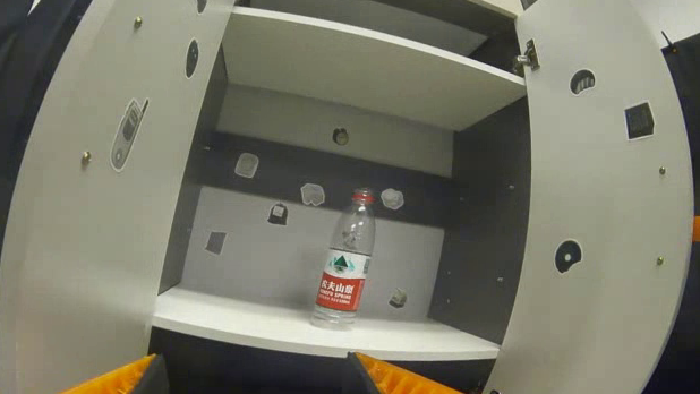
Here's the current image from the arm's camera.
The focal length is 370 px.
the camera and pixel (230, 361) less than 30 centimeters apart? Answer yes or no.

no

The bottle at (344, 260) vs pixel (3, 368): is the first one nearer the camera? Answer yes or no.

no

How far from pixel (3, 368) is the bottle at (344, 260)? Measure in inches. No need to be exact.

Roughly 16 inches.

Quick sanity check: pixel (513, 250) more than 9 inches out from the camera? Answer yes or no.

yes

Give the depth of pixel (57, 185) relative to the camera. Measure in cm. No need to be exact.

Maybe 12 centimeters.

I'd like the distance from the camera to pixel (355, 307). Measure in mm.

It's 473 millimeters away.

